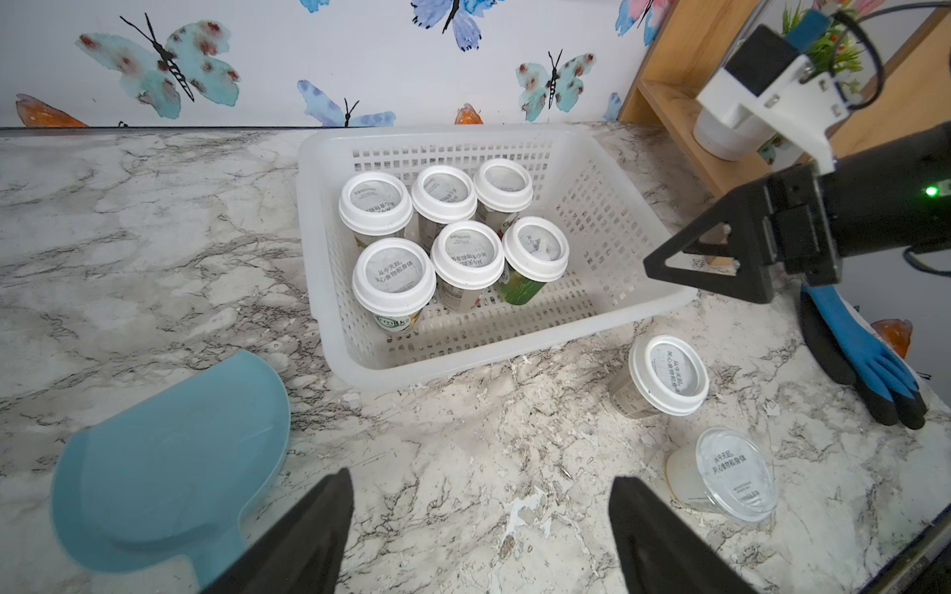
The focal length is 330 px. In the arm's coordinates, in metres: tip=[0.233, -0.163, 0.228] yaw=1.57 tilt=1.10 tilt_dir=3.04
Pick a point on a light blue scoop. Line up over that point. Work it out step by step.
Light blue scoop: pixel (165, 463)
Going straight down, the gripper lands at: (425, 533)
Offset right in the image: about -0.205 m
Offset up in the image: about 0.041 m
Image right, in the arm's axes = (cos(yaw), sin(yaw)) = (cos(1.57), sin(1.57)) = (0.001, 1.000)
Image up, in the arm's axes = (-sin(yaw), cos(yaw)) = (-1.000, 0.001)
Move = offset right * image right + offset up * image up = -0.205 * (0.001, 1.000) + 0.041 * (-1.000, 0.001) = (-0.041, -0.205) m
Target = tip + move = (0.233, -0.163) + (-0.041, -0.205) = (0.192, -0.368) m
Distance to move = sqrt((-0.041)^2 + (-0.205)^2) = 0.209 m
Lined up to begin with (within 0.02 m)? 0.209 >= 0.02, so no
